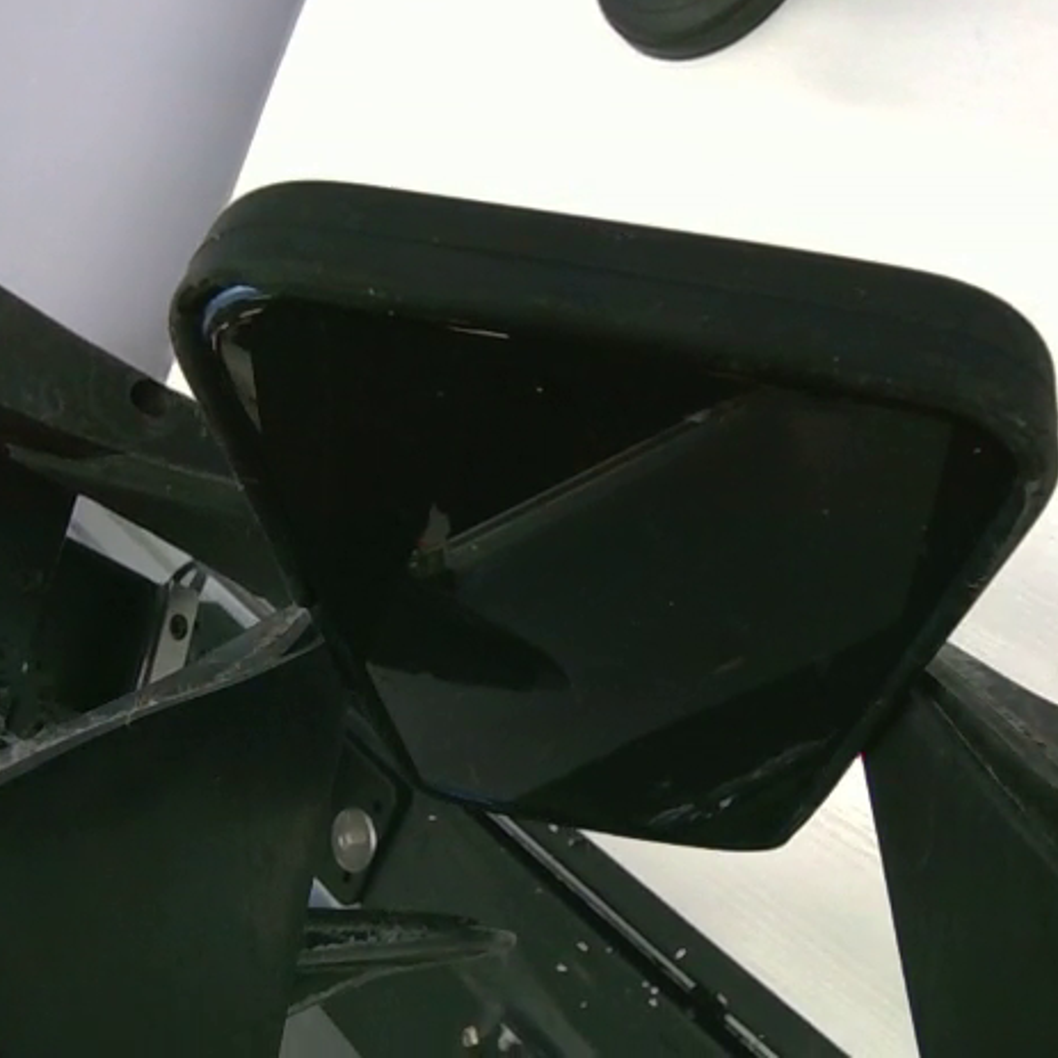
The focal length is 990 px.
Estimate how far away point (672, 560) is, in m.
0.097
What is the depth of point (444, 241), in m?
0.075
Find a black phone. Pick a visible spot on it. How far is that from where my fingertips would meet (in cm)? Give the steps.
Where the fingertips would meet: pixel (604, 626), depth ≈ 14.9 cm
Black phone: pixel (645, 462), depth ≈ 8.4 cm
Forward = object depth - fingertip depth = 8.4 - 14.9 = -6.5 cm
Right of the fingertips ≈ 0.5 cm
Down from the fingertips ≈ -2.2 cm
Total distance = √(forward² + right² + down²) = √((-6.5)² + 0.5² + (-2.2)²) = 6.9 cm
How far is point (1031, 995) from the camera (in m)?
0.085
